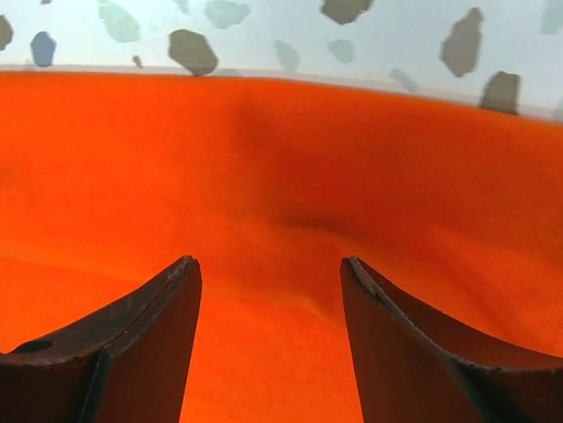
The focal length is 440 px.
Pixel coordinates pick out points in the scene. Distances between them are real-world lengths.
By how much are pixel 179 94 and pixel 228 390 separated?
16.4cm

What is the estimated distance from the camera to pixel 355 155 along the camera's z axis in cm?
16.3

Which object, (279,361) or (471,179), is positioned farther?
(279,361)

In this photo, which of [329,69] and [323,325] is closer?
[329,69]

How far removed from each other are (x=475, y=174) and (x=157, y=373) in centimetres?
12.3

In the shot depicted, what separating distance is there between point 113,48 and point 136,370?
5.57 inches

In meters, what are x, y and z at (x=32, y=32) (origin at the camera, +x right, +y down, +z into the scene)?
(-0.106, -0.076, 0.182)

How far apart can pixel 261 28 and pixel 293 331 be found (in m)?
0.137

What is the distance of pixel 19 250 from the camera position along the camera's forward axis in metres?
0.230

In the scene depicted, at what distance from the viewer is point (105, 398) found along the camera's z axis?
6.6 centimetres

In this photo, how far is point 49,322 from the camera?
0.257 m

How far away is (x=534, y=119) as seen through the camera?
0.478 ft

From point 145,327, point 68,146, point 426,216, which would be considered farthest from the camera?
point 68,146

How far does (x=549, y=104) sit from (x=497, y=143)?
0.77 inches

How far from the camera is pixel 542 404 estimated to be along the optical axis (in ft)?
0.145

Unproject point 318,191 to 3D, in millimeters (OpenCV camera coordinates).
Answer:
(14, -8, 172)

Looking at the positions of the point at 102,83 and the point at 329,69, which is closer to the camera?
the point at 329,69

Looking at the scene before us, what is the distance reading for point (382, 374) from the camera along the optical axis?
0.311 feet

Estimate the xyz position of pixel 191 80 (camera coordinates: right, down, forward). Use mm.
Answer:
(-35, -52, 170)

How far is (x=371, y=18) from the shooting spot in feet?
0.478

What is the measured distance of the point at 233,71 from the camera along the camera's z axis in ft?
0.545

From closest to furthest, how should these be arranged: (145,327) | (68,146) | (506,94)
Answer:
(145,327)
(506,94)
(68,146)

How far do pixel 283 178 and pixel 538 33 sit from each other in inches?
3.82
